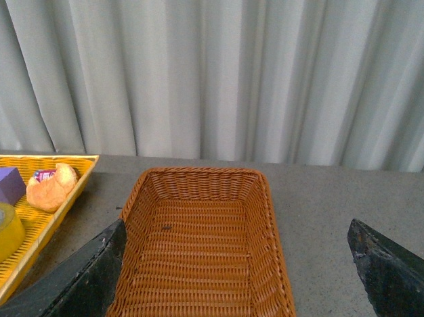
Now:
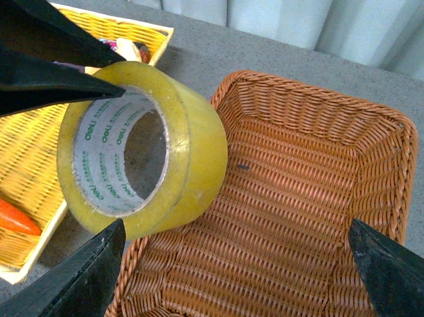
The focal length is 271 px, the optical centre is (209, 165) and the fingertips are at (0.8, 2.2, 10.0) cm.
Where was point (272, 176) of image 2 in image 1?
[189, 228]
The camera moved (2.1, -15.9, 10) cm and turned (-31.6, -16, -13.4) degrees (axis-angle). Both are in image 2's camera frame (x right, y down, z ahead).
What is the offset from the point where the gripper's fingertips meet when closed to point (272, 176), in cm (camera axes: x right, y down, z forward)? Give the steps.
Same point in image 1: (189, 228)
Lens distortion: small
Corrected for the turn = (189, 228) rotated by (31.6, 16, 13.4) degrees = (271, 77)
Shift in y = 77 - 176 = -99 px
Pixels from centre = 77 - 165 = -88 px
Depth = (focal length · move down - pixels from centre · move ahead) / shift = (271 · (-15.9) - (-88) · 10) / (-99) = (-4308.9 - (-880)) / (-99) = -3428.9 / (-99) = 34.6 cm
Right of the camera = (x - centre x) · depth / focal length = (272 - 209) · 34.6 / 271 = 8.0 cm
Down from the camera = (y - centre y) · depth / focal length = (176 - 165) · 34.6 / 271 = 1.4 cm
Offset = (right, down, depth) - fingertips = (8.0, 1.4, 34.6) - (0.8, 2.2, 10.0) = (7.2, -0.8, 24.6) cm
Between the fingers? no
